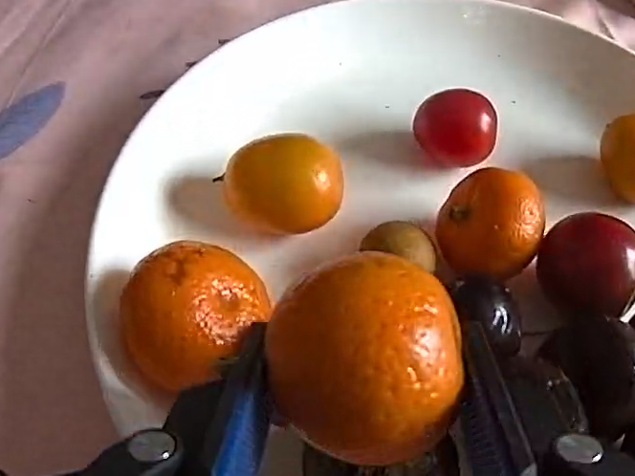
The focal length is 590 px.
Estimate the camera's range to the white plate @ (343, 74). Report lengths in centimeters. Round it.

~25 cm

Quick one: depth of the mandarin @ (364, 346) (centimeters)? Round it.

~9 cm

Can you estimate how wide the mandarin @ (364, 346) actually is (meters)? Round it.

~0.03 m

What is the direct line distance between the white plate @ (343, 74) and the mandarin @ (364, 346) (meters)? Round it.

~0.17 m

